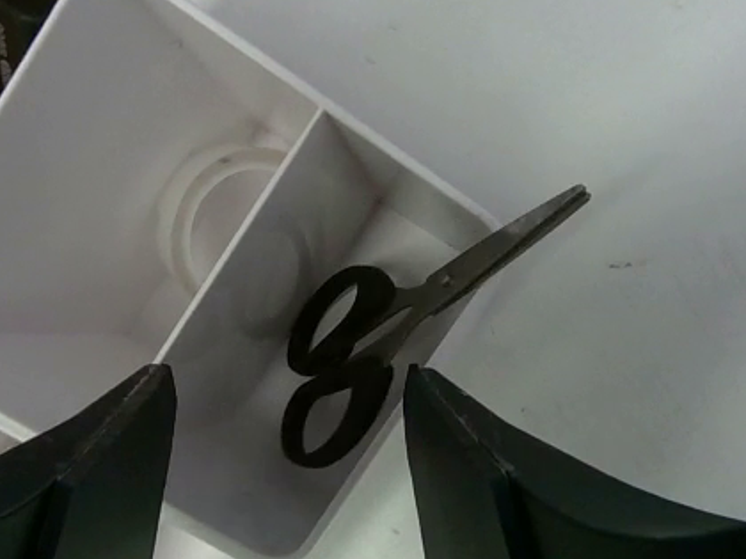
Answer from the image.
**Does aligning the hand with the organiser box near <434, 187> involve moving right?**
Yep.

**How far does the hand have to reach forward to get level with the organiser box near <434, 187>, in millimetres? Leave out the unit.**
34

